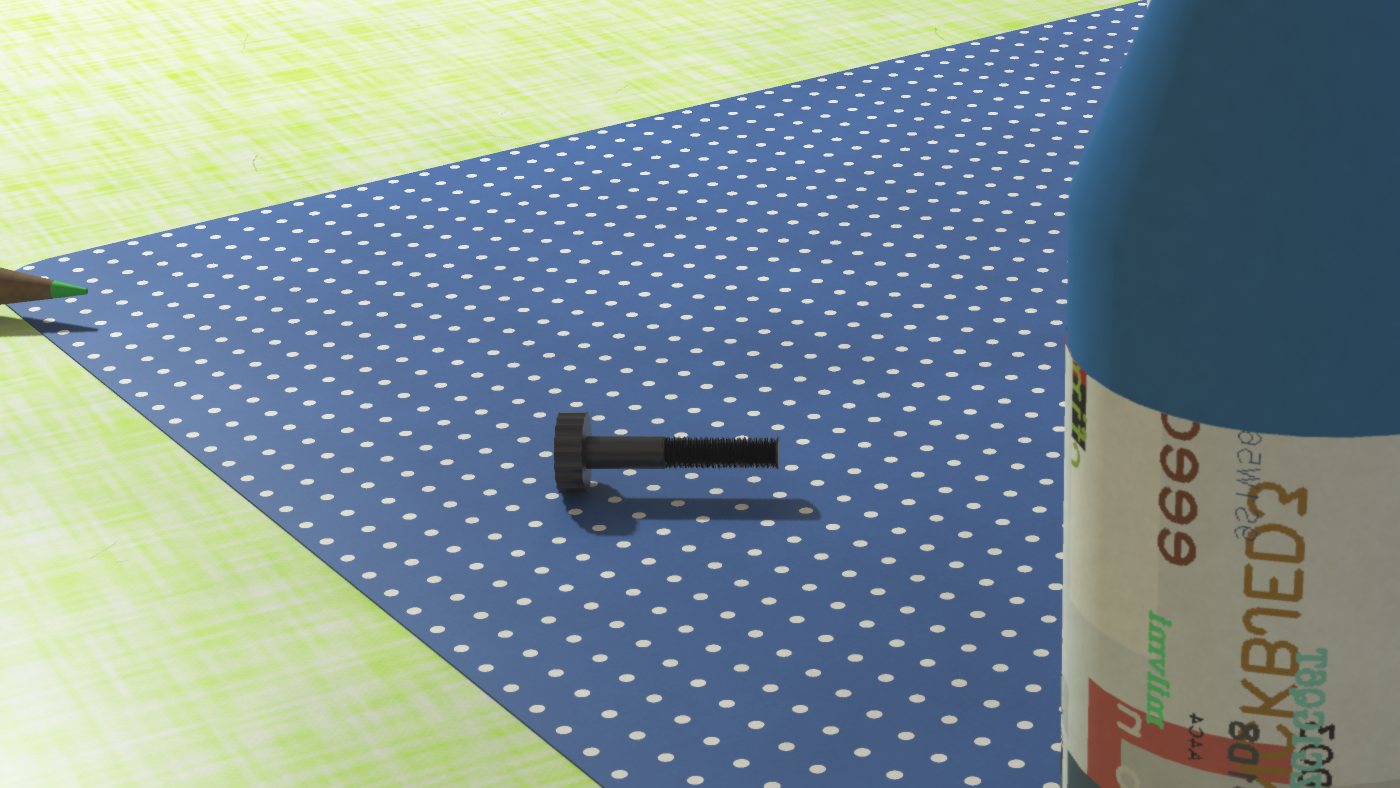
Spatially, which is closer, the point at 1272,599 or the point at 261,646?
the point at 1272,599

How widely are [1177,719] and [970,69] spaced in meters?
0.442

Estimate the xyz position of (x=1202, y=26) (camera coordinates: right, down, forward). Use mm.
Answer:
(50, -37, 294)

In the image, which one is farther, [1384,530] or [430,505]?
[430,505]

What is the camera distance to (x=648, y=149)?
2.272 feet

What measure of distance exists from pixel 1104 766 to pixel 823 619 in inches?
5.91

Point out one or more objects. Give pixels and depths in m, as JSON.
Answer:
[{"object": "bolt", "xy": [646, 452], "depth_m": 0.515}]

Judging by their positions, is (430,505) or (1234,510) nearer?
(1234,510)

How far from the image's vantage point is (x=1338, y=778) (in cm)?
31.0

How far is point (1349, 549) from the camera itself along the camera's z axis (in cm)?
29.9

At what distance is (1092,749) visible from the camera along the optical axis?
0.327m

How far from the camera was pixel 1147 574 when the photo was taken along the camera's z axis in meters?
0.310

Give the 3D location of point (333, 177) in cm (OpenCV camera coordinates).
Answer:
(-8.5, -5.0, 68.4)

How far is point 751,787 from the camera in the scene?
427 mm

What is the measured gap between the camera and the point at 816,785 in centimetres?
42.6

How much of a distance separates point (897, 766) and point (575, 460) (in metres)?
0.105

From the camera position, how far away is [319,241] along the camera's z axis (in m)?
0.644

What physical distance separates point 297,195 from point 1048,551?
24.6 cm
